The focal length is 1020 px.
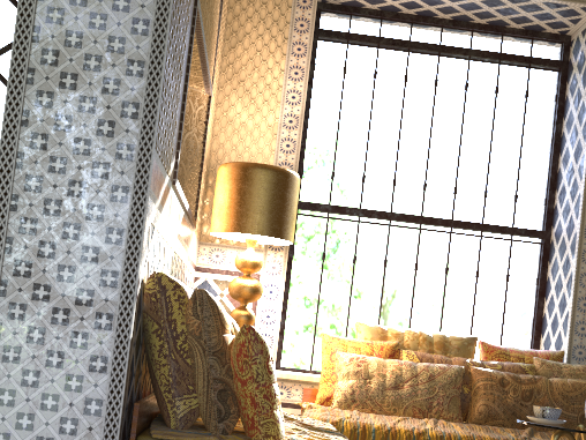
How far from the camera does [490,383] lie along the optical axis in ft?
29.5

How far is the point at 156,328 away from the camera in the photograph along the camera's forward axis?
210 inches

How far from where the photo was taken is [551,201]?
11.0 meters

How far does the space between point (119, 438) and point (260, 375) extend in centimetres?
87

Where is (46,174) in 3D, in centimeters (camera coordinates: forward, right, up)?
(477, -114, 20)

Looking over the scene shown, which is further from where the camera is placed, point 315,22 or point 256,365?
point 315,22

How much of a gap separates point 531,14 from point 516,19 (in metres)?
0.22

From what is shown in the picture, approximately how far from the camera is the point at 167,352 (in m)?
5.31

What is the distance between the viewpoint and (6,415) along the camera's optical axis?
464 cm

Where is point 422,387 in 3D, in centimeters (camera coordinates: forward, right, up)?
(891, 114, -148)

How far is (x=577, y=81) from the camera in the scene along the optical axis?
1073 cm

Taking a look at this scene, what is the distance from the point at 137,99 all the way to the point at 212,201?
5.01m

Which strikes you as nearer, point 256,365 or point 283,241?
point 256,365

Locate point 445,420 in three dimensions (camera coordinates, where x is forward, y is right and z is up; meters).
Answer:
(8.93, 1.36, -1.78)

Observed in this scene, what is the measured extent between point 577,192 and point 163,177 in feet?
18.8

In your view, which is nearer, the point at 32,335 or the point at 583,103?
the point at 32,335

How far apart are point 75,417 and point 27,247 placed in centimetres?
81

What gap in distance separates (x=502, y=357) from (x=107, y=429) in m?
5.72

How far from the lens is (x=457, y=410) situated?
893 cm

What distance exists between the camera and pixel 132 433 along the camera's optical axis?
5.02m

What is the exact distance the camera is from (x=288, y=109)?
32.7 feet

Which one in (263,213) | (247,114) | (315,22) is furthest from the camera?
(315,22)

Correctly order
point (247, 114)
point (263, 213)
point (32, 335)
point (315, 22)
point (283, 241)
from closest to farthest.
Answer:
point (32, 335)
point (263, 213)
point (283, 241)
point (247, 114)
point (315, 22)
